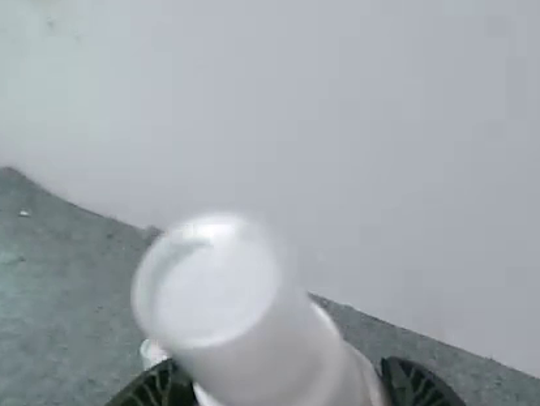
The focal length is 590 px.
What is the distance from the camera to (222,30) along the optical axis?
1.591 ft

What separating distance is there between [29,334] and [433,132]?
33.0 cm

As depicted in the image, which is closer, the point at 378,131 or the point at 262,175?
the point at 378,131

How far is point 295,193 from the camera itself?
49.4cm

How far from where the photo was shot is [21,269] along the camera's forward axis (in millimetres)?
523

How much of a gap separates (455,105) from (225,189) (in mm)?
221

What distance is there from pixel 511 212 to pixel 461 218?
36 millimetres

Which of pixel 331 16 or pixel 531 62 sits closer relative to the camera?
pixel 531 62

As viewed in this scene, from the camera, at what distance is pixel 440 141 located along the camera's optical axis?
41.3 cm

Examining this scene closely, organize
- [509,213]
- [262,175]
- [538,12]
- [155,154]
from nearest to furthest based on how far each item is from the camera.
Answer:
1. [538,12]
2. [509,213]
3. [262,175]
4. [155,154]

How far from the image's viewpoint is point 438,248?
439mm

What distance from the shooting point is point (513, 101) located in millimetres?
380

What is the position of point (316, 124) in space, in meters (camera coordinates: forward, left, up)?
(0.463, -0.036, 0.061)

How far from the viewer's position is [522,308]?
0.417m

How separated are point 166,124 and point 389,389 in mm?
463

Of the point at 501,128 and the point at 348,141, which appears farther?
the point at 348,141

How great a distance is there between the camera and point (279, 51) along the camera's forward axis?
46.2 centimetres

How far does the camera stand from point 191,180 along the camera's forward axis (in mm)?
553

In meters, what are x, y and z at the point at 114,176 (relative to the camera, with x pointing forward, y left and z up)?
(0.607, 0.156, 0.025)

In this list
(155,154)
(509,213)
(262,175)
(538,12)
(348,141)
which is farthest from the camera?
(155,154)

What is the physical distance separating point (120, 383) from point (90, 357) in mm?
38

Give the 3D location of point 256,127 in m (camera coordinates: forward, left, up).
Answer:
(0.495, 0.011, 0.062)

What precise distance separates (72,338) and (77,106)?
0.839ft
